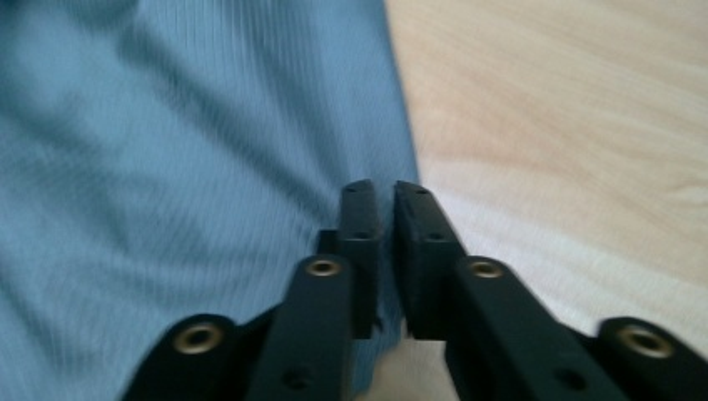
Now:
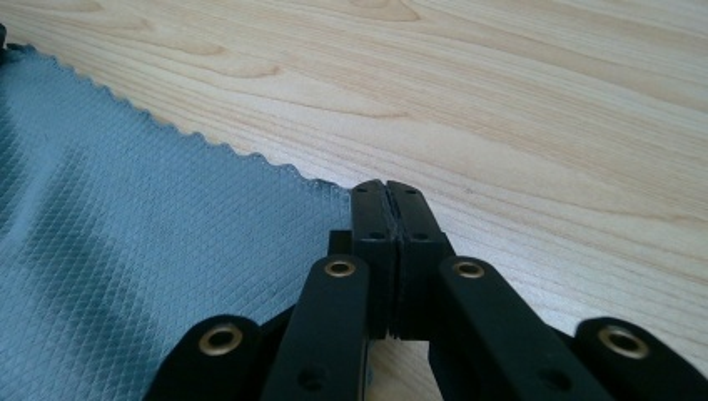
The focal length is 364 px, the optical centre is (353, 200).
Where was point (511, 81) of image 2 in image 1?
out of view
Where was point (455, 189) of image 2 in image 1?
[557, 30]
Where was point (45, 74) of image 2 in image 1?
out of view
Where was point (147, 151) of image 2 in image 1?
out of view
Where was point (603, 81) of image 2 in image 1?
out of view
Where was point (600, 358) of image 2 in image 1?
on the gripper
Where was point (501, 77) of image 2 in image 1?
out of view
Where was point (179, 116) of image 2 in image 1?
out of view
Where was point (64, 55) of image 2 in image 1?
out of view
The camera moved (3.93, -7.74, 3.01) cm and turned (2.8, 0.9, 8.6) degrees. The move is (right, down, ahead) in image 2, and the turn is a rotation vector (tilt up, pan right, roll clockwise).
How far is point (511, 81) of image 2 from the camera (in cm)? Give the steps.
Match in image 1: out of view, so can't triangulate
Depth by eye ≈ 16.3 cm
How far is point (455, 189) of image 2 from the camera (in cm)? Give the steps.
Match in image 1: (557, 30)
Lens distortion: small
Without the rotation = (557, 30) rotated by (-2.8, -0.9, -8.6) degrees = (520, 25)
Disparity in y = 25 - 189 = -164 px
Pixels from centre = 25 - 200 = -175 px
Depth = (focal length × move down - pixels from centre × move ahead) / disparity = (364 × (-7.74) - (-175) × 3.01) / (-164) = (-2817.36 - (-526.75)) / (-164) = -2290.61 / (-164) = 14.0 cm
